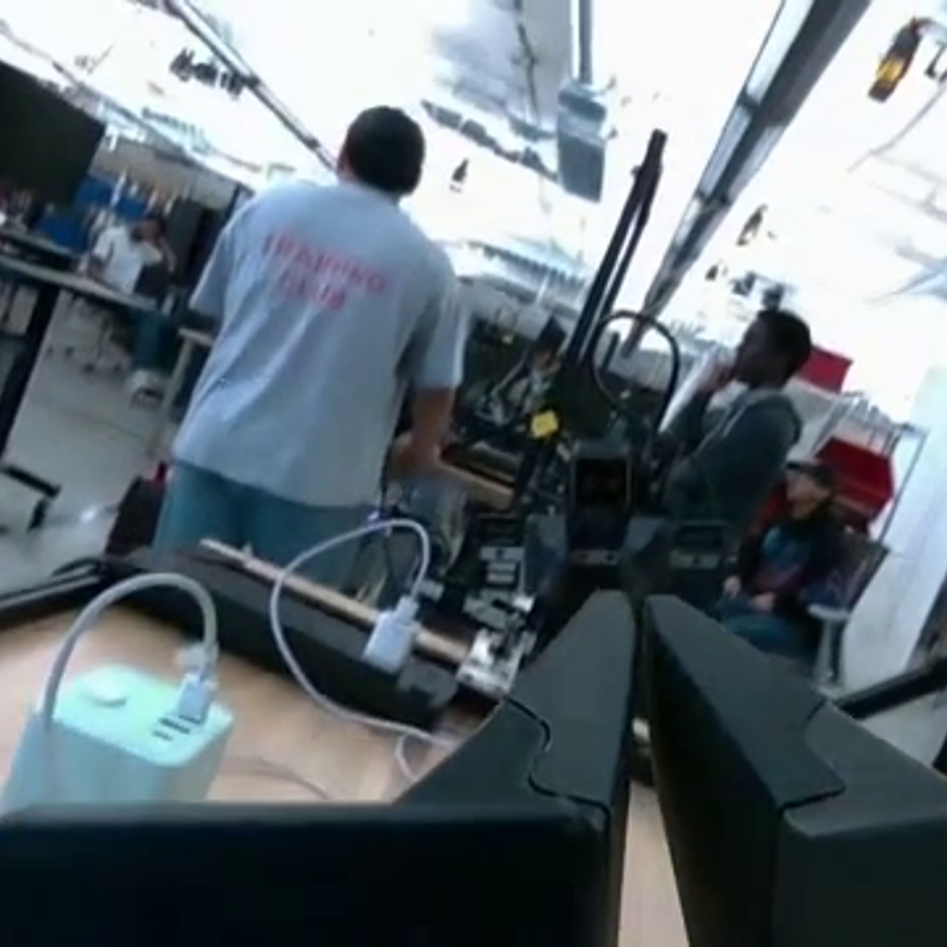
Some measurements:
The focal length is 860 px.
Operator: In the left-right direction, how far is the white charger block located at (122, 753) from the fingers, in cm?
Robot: It comes to 18.5 cm left.
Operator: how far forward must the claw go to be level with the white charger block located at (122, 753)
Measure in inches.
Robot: Approx. 7.1 in.
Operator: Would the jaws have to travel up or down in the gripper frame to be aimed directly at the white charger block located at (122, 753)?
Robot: The gripper should go down.
